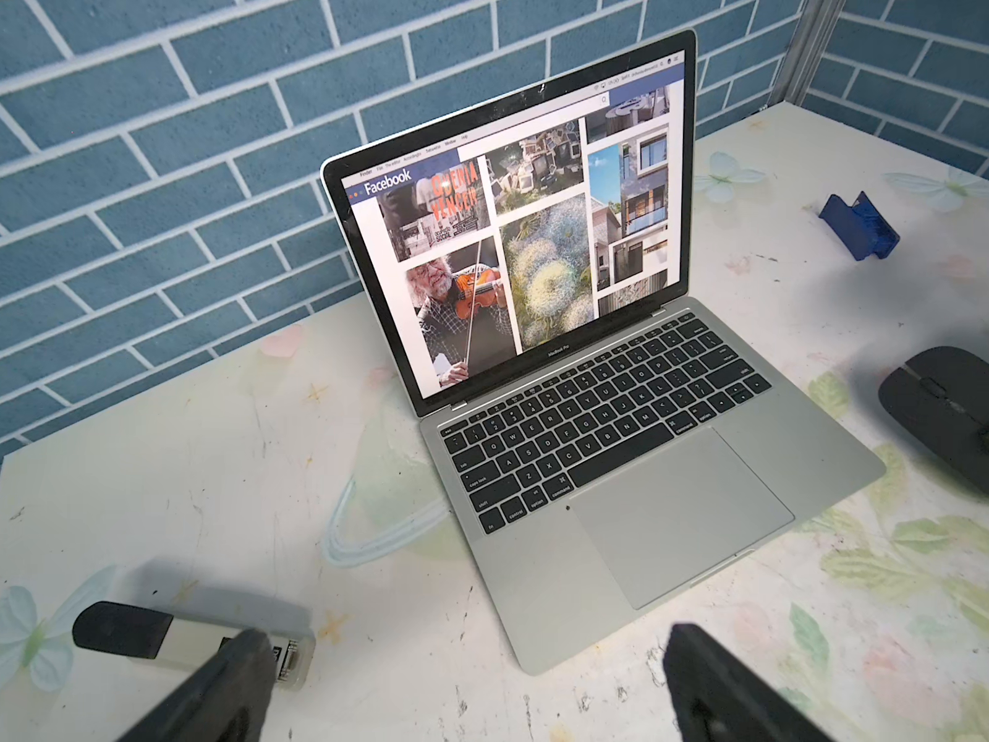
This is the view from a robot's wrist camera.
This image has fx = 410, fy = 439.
Input: Please say if the black oval computer mouse seen at x=942, y=412 is on the left or right of the tool. Tell me briefly.
Output: Right!
Input: I need to line up with the wireless mouse receiver seen at x=119, y=629. How far sideways? (Unit: centimetres) Tell me briefly.
Output: About 23.3 centimeters left, I think.
Input: Report the distance the wireless mouse receiver seen at x=119, y=629 lies ahead of the fingertips along the gripper's heading. (Unit: centimetres) Answer in a sentence.
Output: I'd say 11.9 centimeters.
Input: Where does the slim silver-grey laptop seen at x=659, y=514 sit, left or right, with respect to the gripper? Tell me briefly.
Output: Right.
